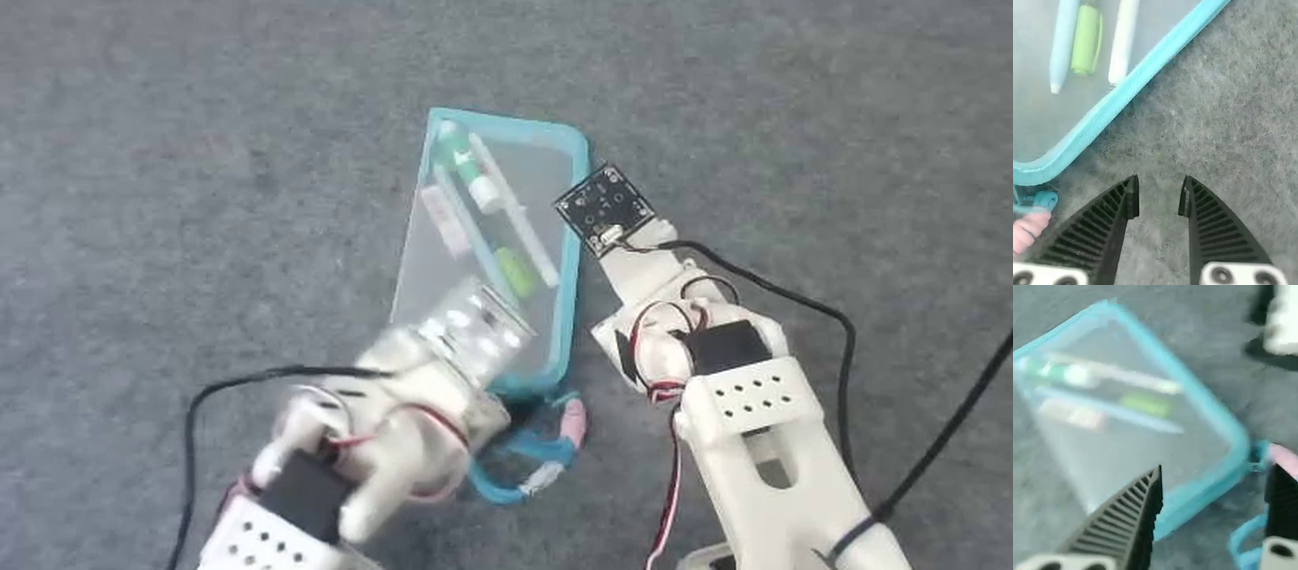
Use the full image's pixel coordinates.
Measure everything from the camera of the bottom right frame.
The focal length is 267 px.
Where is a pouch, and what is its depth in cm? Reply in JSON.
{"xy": [1121, 410], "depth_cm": 23.0}
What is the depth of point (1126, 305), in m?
0.28
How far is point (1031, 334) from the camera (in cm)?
29.4
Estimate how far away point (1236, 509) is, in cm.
18.3
